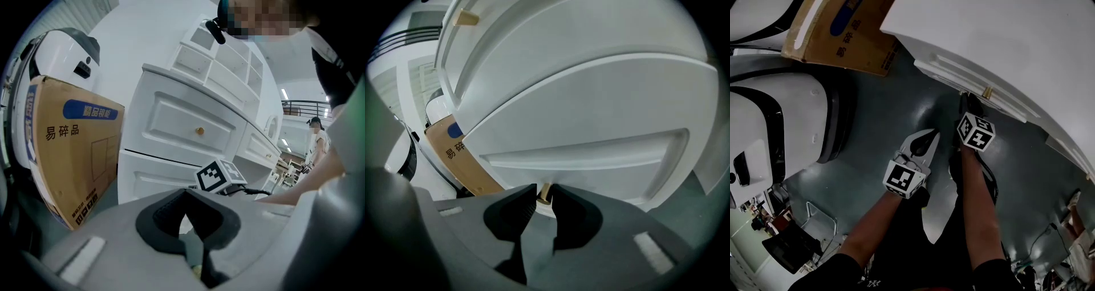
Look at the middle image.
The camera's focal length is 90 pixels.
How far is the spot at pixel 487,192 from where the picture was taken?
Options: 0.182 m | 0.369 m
0.369 m

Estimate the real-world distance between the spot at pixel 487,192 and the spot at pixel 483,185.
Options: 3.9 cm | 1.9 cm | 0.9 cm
3.9 cm

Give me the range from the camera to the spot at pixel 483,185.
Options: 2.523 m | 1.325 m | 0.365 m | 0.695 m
0.365 m

